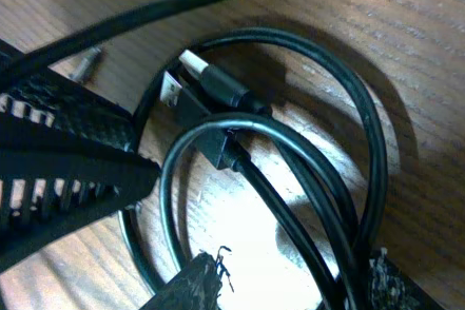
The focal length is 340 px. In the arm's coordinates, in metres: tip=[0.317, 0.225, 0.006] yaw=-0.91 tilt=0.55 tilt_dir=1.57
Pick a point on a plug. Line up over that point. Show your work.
Plug: pixel (224, 88)
Going straight down, the gripper lands at: (303, 262)
Error right in the image ~ -0.020 m
Error up in the image ~ 0.055 m
Image right, in the arm's axes = (cos(yaw), sin(yaw)) = (cos(-0.91), sin(-0.91)) = (0.614, -0.790)
Image up, in the arm's axes = (-sin(yaw), cos(yaw)) = (0.790, 0.614)
Move = error right * image right + error up * image up = -0.020 * (0.614, -0.790) + 0.055 * (0.790, 0.614) = (0.031, 0.050) m
New position = tip + move = (0.317, 0.225) + (0.031, 0.050) = (0.348, 0.275) m
Distance to move = sqrt(0.031**2 + 0.050**2) = 0.059 m
Lined up before moving (within 0.02 m)? 0.059 >= 0.02, so no
